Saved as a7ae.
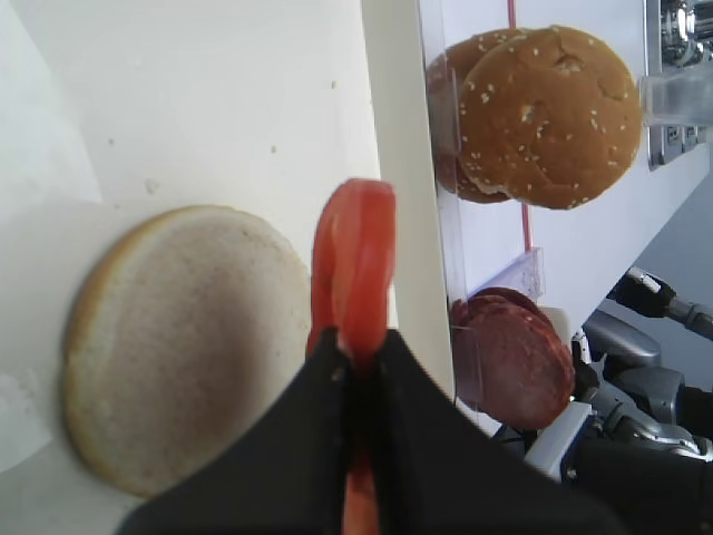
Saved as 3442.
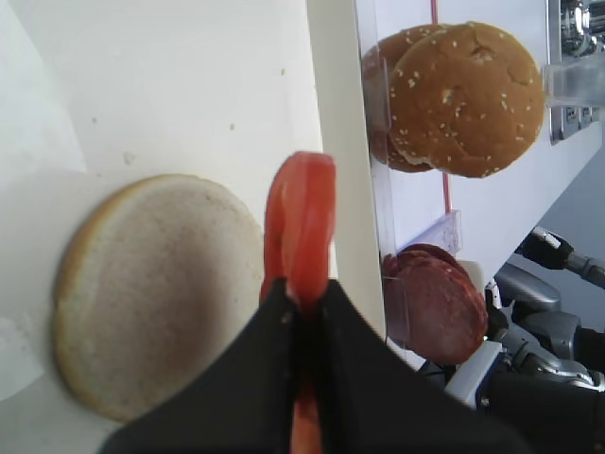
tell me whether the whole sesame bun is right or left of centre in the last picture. right
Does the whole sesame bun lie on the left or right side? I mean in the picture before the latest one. right
